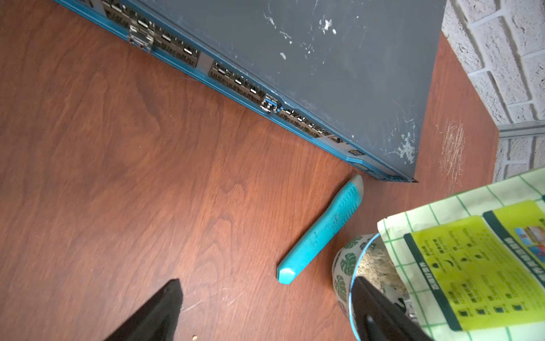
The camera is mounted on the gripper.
| the point at x=153, y=172 z distance from camera | 150 mm |
| the point at x=251, y=263 camera range | 192 mm |
| depth at the point at x=189, y=311 | 165 mm |
| the point at x=382, y=133 camera depth | 216 mm |
| estimated depth of the point at x=202, y=265 | 169 mm |
| the point at x=356, y=319 camera range | 90 mm |
| camera range to the point at x=453, y=153 | 418 mm |
